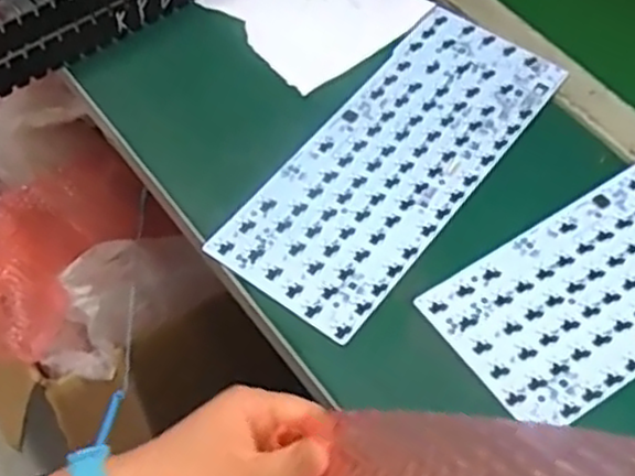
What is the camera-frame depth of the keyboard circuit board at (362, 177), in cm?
58.9
